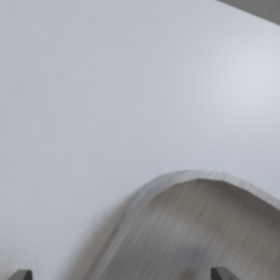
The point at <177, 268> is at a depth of fifteen centimetres.
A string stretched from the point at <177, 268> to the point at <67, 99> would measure eleven centimetres.
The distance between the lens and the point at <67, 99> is sixteen centimetres.
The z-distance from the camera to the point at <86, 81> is seventeen centimetres.
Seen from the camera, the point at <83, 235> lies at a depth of sixteen centimetres.
